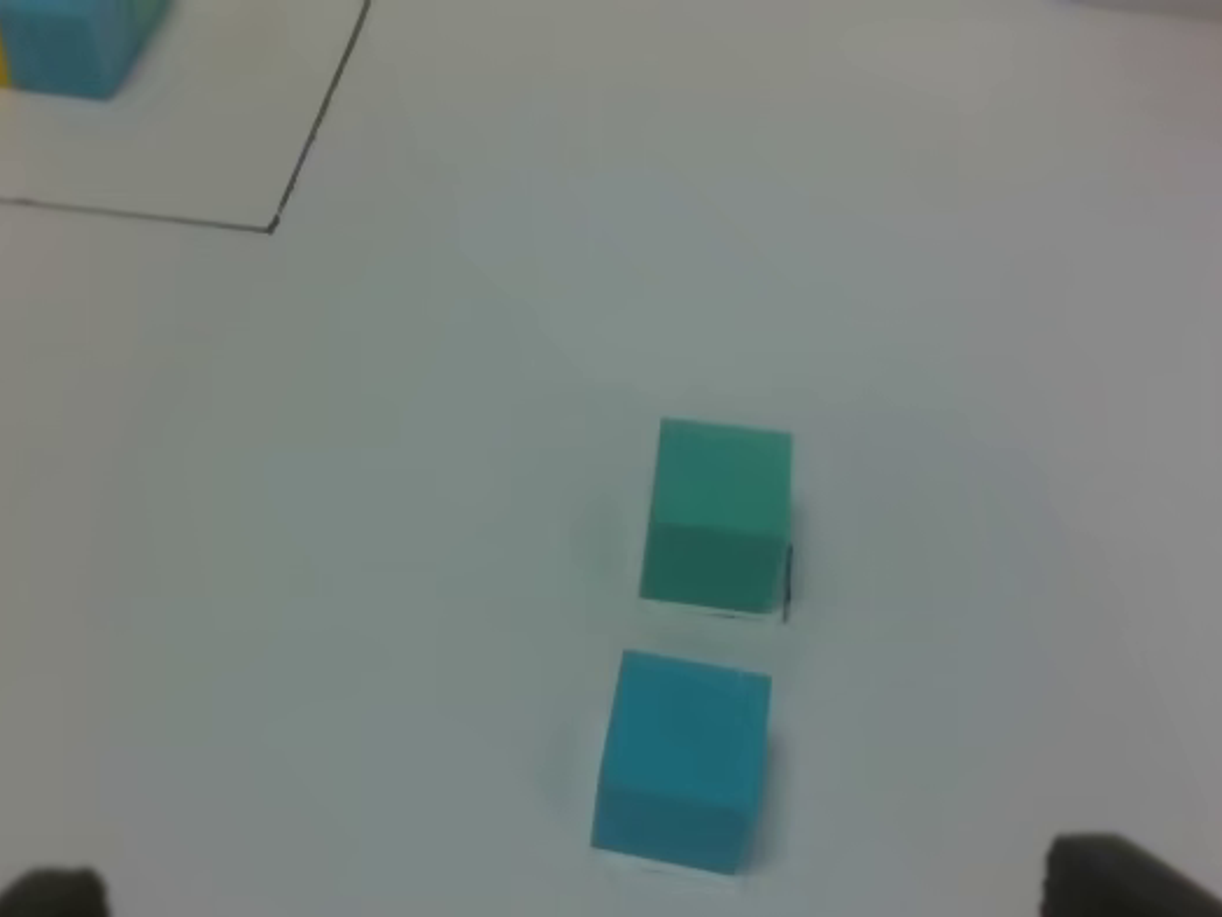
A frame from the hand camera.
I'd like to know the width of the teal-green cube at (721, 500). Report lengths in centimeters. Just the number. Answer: 4
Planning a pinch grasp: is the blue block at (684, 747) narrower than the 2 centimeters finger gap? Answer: nope
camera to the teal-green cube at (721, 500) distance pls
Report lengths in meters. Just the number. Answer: 0.41
